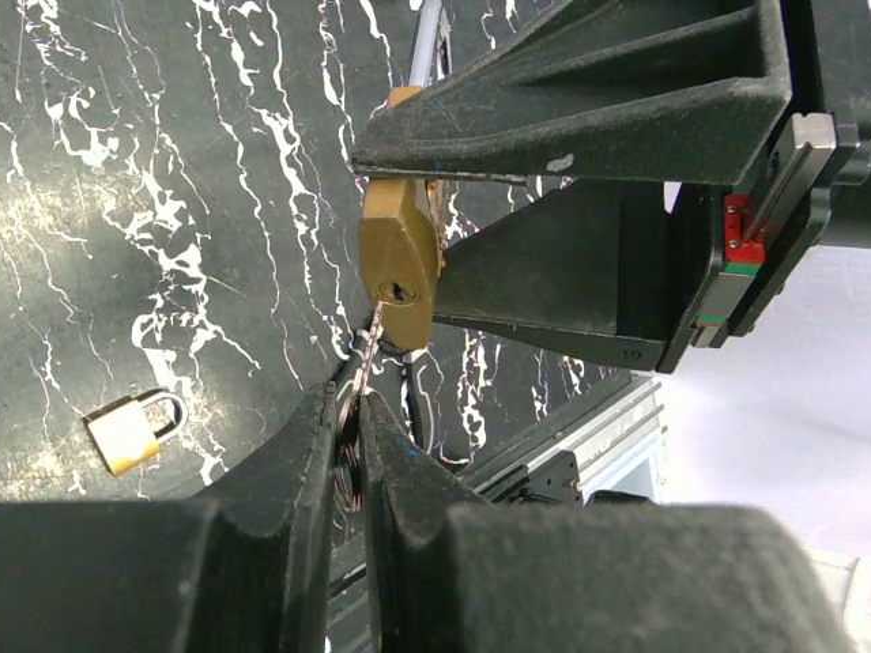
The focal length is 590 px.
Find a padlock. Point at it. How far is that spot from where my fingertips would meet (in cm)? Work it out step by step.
Where the fingertips would meet: at (346, 402), depth: about 14.9 cm
Padlock: at (127, 441), depth: about 35.2 cm
Forward = object depth - fingertip depth = 35.2 - 14.9 = 20.3 cm
Right of the fingertips: about -13.5 cm
Down from the fingertips: about 4.8 cm
Distance = sqrt(forward^2 + right^2 + down^2) = sqrt(20.3^2 + (-13.5)^2 + 4.8^2) = 24.8 cm
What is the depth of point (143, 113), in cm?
36.2
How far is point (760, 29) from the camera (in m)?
0.103
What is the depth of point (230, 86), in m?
0.395
